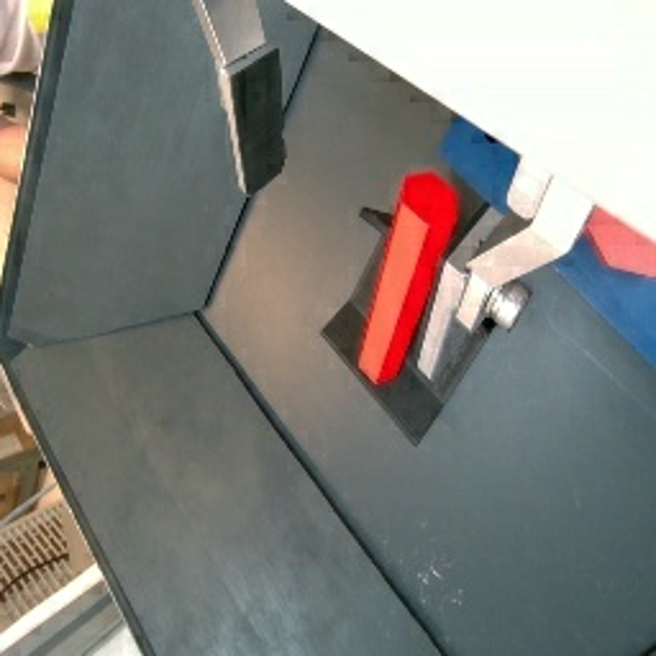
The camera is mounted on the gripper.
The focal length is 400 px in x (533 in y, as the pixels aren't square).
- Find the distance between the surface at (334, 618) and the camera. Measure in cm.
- 39.5 cm
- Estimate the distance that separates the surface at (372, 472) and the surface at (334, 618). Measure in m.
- 0.114 m
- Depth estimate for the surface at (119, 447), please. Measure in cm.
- 45.6 cm
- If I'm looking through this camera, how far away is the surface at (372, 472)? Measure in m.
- 0.415 m
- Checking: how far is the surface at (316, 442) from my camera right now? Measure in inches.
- 17.6 in
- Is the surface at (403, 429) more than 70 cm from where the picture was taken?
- no
